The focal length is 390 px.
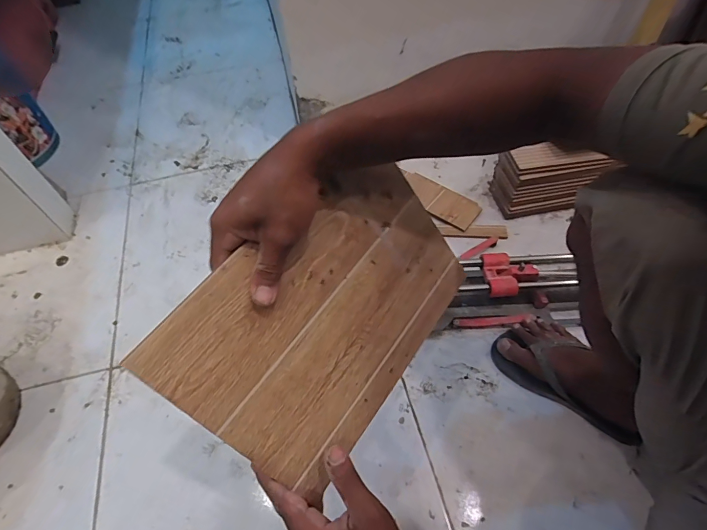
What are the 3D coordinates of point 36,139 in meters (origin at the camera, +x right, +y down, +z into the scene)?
(-0.817, -0.325, 1.009)

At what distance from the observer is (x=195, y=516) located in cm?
56.7

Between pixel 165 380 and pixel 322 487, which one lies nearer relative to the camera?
pixel 165 380

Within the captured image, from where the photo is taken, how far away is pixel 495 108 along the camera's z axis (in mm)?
311

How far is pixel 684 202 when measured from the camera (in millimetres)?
277

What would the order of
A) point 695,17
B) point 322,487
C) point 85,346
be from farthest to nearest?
1. point 695,17
2. point 85,346
3. point 322,487

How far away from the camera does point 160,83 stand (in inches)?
49.44

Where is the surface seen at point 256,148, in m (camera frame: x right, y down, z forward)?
(-0.263, -0.315, 1.060)

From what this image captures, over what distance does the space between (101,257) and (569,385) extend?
957 mm

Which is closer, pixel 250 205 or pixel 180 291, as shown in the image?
pixel 250 205

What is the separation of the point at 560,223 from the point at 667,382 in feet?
1.860

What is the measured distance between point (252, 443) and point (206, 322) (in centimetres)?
11.7

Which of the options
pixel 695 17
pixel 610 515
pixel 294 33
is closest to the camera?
pixel 610 515

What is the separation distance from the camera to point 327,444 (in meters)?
0.391

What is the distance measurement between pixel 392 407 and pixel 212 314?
415 mm

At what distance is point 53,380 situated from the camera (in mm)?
696

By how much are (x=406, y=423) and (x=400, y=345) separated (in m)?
0.249

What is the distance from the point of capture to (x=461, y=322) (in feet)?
2.334

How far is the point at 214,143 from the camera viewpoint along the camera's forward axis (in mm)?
1073

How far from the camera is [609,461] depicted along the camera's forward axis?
22.91 inches

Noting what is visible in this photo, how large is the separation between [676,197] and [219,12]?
69.35 inches

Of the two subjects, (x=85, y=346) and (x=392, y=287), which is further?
(x=85, y=346)

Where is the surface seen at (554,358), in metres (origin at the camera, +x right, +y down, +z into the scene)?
(0.326, 0.152, 0.634)
